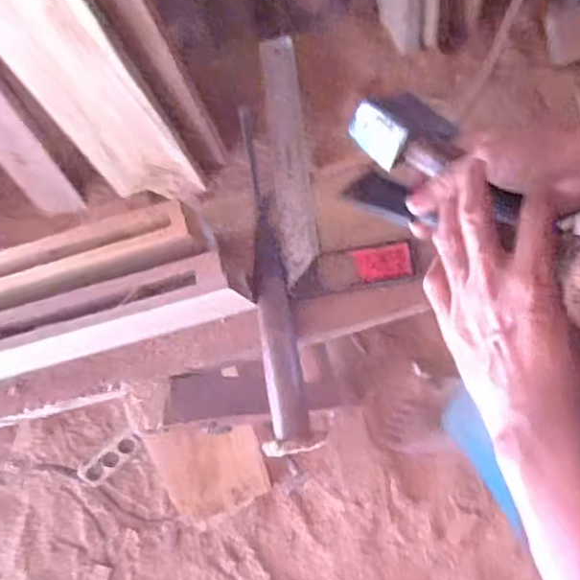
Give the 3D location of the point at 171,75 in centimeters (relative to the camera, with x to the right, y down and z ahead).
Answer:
(-22.3, -40.6, 113.3)

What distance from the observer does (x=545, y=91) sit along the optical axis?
132.1 cm

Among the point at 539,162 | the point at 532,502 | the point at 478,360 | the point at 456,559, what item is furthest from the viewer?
the point at 456,559

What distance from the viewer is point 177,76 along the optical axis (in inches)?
44.95

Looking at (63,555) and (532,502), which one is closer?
(532,502)

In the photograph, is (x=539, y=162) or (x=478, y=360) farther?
(x=539, y=162)

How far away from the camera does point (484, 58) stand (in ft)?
4.27

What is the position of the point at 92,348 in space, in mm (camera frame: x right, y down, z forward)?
(-193, 57, 598)

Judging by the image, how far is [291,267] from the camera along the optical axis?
1.892ft

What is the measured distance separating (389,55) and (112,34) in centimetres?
61.1

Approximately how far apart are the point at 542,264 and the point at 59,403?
1.567 feet

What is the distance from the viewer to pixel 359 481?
1.24m

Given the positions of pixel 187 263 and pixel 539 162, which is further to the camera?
pixel 187 263

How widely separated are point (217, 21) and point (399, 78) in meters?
0.42

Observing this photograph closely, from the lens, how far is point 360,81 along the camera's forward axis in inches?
52.32

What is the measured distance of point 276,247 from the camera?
1.928 ft

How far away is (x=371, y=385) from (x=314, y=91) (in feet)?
2.18

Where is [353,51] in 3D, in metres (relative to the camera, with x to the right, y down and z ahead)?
(0.142, -0.530, 1.303)

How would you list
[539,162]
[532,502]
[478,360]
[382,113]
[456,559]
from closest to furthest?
[532,502] → [478,360] → [539,162] → [382,113] → [456,559]

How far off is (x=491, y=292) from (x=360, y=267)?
0.22 metres

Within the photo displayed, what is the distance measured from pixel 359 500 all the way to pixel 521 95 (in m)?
0.97

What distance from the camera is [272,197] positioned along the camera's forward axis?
1.973ft

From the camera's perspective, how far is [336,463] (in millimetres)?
1257
